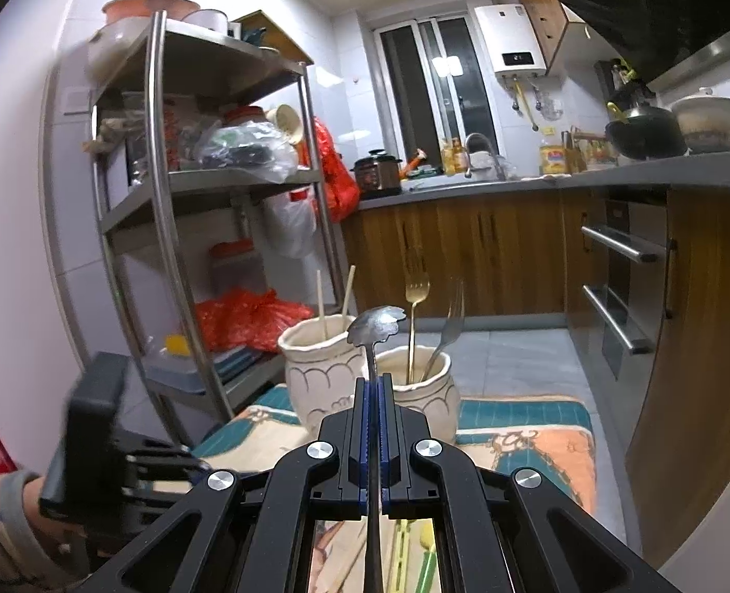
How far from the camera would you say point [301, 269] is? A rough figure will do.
Approximately 144 centimeters.
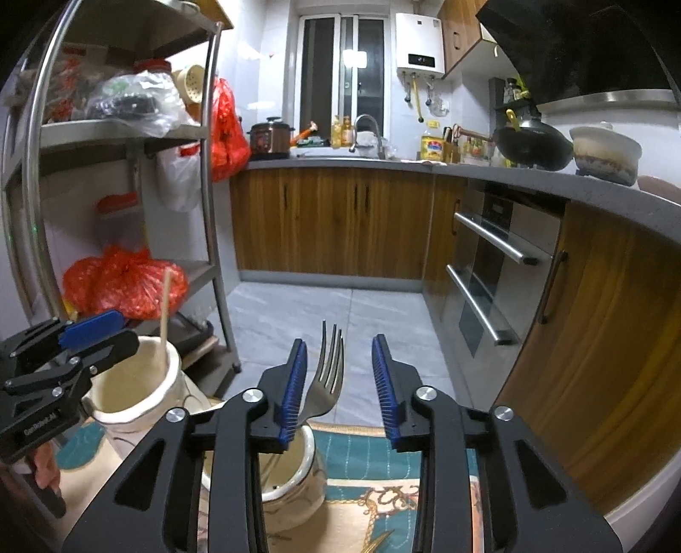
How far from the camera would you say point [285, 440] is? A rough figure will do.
Approximately 7 centimeters.
